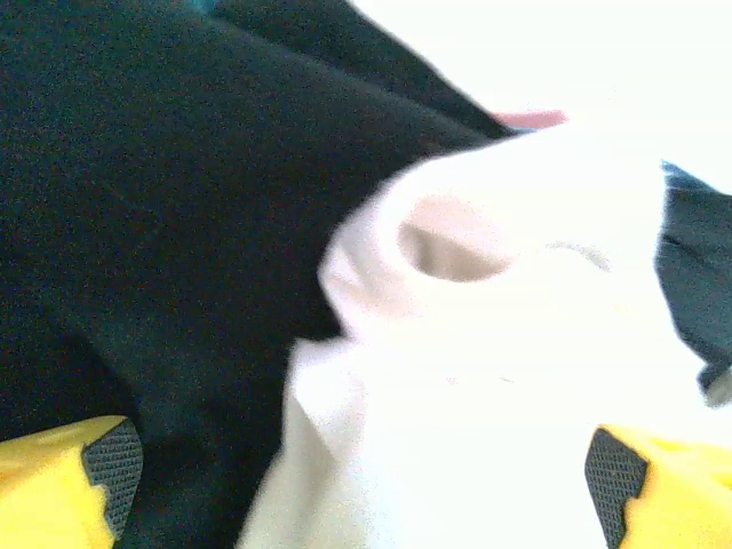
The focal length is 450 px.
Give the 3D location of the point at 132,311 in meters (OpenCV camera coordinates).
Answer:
(-0.049, 0.007, 0.097)

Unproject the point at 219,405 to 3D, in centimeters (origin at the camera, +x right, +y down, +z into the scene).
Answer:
(-3.1, 2.8, 10.0)

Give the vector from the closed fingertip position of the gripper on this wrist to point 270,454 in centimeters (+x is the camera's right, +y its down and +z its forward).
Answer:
(-2.1, 0.6, 0.9)

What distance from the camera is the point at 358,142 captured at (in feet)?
0.343

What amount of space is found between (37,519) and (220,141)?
0.076 m

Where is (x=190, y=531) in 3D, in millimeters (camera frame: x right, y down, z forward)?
(-35, 53, 94)

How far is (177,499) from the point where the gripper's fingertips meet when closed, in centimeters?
4.1

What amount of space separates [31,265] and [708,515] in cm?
12.8

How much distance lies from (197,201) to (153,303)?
0.024 metres

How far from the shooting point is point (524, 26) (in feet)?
0.588

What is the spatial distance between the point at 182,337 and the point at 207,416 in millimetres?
19

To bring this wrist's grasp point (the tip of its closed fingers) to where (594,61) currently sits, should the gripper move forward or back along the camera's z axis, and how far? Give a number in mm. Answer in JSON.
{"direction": "forward", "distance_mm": 105}

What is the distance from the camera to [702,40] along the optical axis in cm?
23.0

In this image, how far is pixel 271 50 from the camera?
0.336 feet

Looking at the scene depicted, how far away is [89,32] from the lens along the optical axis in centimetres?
9.7

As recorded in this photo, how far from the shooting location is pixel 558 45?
18.9 centimetres

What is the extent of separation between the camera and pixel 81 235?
95mm

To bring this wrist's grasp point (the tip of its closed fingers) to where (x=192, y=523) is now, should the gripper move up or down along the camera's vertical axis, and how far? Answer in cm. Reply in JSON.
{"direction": "down", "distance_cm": 1.8}

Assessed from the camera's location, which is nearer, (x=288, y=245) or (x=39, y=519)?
(x=39, y=519)

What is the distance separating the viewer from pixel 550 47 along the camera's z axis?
187 millimetres

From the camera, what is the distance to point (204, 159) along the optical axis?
0.322 feet

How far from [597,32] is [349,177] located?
0.545ft

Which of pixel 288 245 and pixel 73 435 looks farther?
pixel 288 245

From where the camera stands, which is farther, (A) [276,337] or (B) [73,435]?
(A) [276,337]

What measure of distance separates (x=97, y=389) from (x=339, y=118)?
3.19 inches
